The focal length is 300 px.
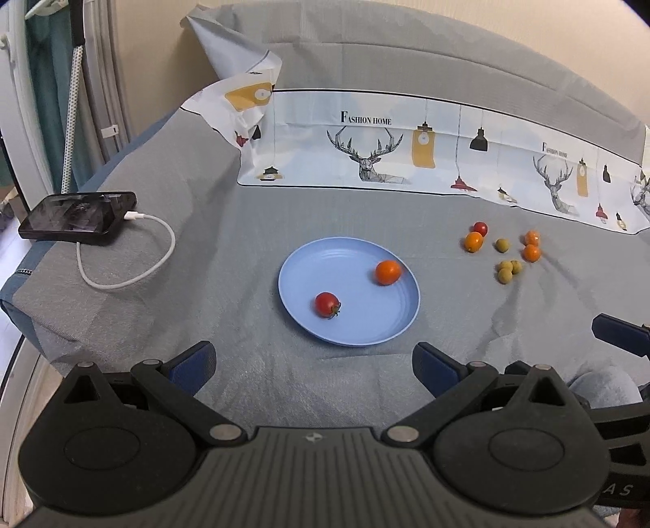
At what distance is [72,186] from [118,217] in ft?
2.063

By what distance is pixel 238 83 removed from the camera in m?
0.546

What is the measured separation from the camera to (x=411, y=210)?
1.926ft

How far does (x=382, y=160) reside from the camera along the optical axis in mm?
707

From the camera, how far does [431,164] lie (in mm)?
707

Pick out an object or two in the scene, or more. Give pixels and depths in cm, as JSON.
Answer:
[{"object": "round light-blue plastic plate", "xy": [300, 280], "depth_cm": 42.7}]

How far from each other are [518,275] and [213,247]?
537 millimetres

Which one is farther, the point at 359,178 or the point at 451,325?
the point at 359,178

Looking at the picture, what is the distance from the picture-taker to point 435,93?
2.021 ft

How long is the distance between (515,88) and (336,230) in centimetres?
66.3

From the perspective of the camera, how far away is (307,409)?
30.4 centimetres

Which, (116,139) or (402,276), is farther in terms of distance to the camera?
(116,139)

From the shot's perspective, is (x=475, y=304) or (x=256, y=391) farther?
(x=475, y=304)

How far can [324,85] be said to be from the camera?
0.617m

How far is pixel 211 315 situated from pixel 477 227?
1.669ft

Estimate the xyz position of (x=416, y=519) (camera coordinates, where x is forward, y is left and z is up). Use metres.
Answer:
(0.035, -0.017, -0.041)

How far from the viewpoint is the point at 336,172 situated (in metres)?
0.678

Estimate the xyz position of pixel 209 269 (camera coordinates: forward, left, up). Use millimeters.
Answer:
(430, 160, 2)
